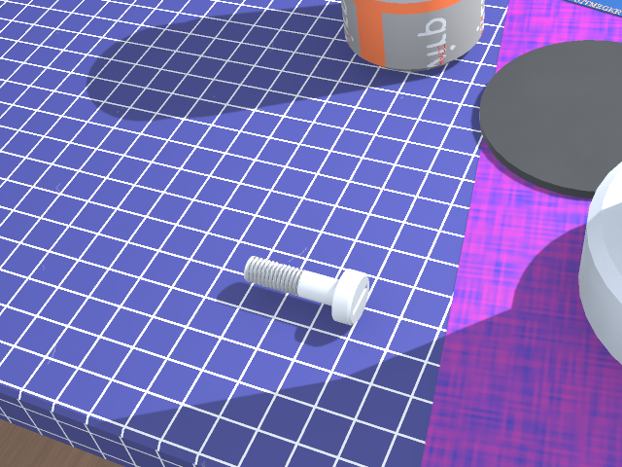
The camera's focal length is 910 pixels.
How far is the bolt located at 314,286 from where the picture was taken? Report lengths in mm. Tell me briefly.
That's 318 millimeters.
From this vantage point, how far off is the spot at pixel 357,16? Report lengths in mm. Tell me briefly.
Estimated at 395 millimeters.
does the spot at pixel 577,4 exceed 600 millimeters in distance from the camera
No
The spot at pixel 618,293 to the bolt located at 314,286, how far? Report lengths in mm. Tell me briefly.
roughly 101 millimeters
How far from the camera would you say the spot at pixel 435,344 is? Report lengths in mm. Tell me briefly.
Depth: 312 millimeters.
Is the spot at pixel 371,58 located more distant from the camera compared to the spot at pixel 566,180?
Yes
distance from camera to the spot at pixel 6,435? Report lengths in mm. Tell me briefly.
Estimated at 1103 millimeters.
